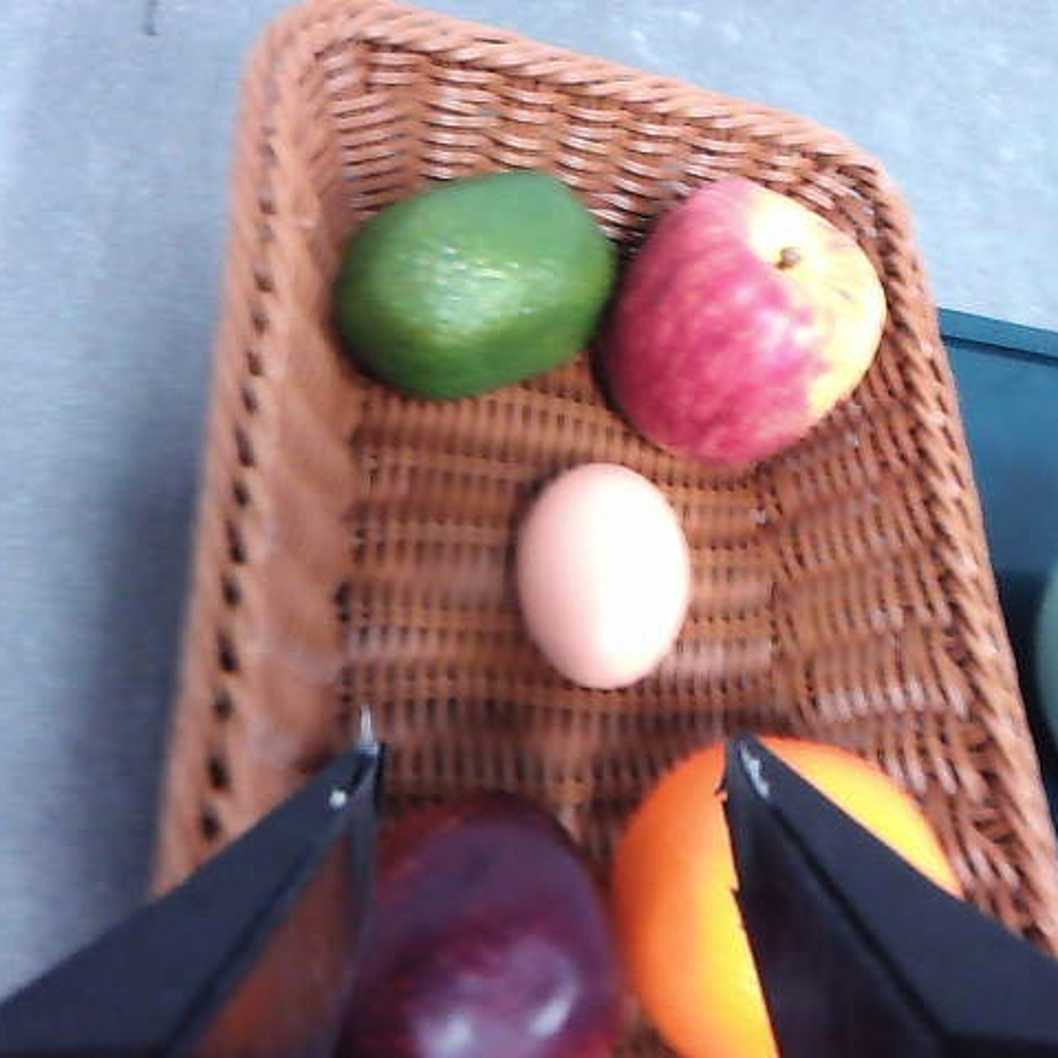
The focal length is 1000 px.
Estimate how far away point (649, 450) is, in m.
0.307
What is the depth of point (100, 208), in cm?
28.7
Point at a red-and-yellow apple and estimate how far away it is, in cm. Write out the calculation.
Pixel: (748, 314)
Edges: (663, 445), (817, 214)
Span in the image = √((817 − 663)² + (445 − 214)²) = 278 px
Physical span ≈ 7.5 cm
Depth = focal length × physical span ÷ span in the image = 1000 × 7.5 ÷ 278 = 27.0 cm
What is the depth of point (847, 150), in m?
0.310
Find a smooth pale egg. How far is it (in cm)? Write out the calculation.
Pixel: (602, 549)
Edges: (602, 463), (602, 688)
Span in the image = 688 − 463 = 225 px
Physical span ≈ 5.8 cm
Depth = focal length × physical span ÷ span in the image = 1000 × 5.8 ÷ 225 = 25.8 cm
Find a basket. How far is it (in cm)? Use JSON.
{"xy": [355, 505], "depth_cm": 26.6}
